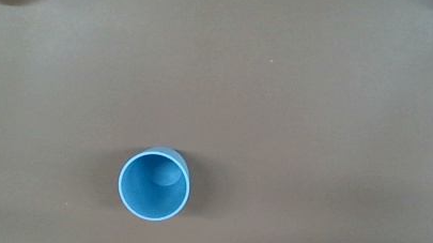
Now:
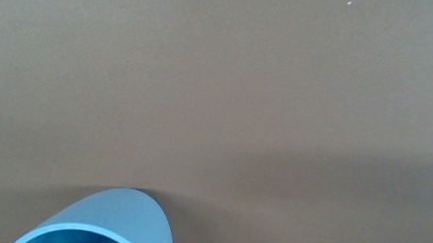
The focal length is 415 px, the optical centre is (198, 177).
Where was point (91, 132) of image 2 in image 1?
[148, 120]
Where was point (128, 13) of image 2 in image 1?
[168, 63]
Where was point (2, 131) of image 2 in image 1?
[104, 119]
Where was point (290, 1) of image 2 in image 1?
[244, 59]
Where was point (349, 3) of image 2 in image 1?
[271, 60]
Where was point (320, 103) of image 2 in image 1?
[259, 106]
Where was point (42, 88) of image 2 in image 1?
[125, 98]
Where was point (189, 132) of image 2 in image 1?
[196, 120]
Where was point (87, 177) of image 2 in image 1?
[145, 142]
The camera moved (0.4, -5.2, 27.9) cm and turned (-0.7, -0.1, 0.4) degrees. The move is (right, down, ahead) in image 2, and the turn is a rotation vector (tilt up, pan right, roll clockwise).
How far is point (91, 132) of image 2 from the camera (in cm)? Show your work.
In image 1: (148, 120)
Lens distortion: small
With the camera's turn undone = (148, 120) rotated by (0.7, 0.1, -0.4) degrees = (148, 115)
Parallax in x = 148 - 91 = 57 px
Pixels from centre = 148 - 198 = -50 px
Depth = (focal length · move right - pixels from centre · move ahead) / parallax = (415 · 0.4 - (-50) · 27.9) / 57 = (166 - (-1395)) / 57 = 1561 / 57 = 27.4 cm
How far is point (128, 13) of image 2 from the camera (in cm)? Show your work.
In image 1: (168, 63)
Lens distortion: small
With the camera's turn undone = (168, 63) rotated by (0.7, 0.1, -0.4) degrees = (168, 58)
Parallax in y = 58 - 13 = 45 px
Pixels from centre = 58 - 177 = -119 px
Depth = (focal length · move down - pixels from centre · move ahead) / parallax = (415 · (-5.2) - (-119) · 27.9) / 45 = (-2158 - (-3320.1)) / 45 = 1162.1 / 45 = 25.8 cm
